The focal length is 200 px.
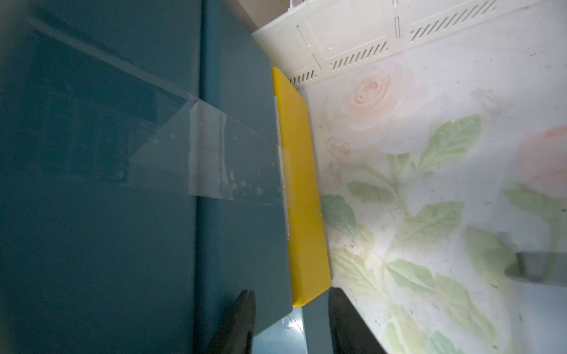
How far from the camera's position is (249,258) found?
108mm

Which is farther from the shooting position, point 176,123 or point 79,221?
point 176,123

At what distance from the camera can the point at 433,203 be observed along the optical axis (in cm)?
17.2

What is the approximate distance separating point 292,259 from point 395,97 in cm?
18.1

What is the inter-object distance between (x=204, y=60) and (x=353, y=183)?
0.167 m

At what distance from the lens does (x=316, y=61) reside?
0.226 meters

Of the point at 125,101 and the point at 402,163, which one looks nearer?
the point at 125,101

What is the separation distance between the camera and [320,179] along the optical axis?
230mm

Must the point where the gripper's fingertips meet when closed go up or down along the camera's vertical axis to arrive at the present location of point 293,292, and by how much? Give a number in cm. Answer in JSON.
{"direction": "down", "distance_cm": 2.2}

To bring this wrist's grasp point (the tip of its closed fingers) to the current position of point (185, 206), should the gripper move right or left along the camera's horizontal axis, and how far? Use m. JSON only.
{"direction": "left", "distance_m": 0.043}

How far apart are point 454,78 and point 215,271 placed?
0.792 feet

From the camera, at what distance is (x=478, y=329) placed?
5.67 inches

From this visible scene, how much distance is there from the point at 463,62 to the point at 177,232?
255mm

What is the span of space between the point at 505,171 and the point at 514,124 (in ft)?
0.117

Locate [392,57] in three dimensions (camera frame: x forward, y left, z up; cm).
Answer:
(21.2, -11.5, 12.4)

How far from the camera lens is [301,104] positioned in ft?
0.757

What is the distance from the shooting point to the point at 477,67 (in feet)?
0.566

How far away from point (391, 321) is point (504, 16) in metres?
0.262

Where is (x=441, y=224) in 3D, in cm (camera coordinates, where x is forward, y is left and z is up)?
(16.6, -13.1, -3.2)

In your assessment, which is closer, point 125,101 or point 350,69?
point 125,101

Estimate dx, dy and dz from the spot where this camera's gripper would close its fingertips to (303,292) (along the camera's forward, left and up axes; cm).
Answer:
(4.8, -1.2, -2.3)

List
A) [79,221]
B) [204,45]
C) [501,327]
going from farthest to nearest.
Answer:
[501,327] → [204,45] → [79,221]

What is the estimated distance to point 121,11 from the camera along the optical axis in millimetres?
77

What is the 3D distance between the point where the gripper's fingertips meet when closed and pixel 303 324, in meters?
0.068

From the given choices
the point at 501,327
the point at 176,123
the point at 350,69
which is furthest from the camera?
the point at 350,69

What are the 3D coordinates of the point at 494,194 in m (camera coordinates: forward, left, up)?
(0.153, -0.161, -0.009)

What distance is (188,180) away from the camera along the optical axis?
0.288 feet
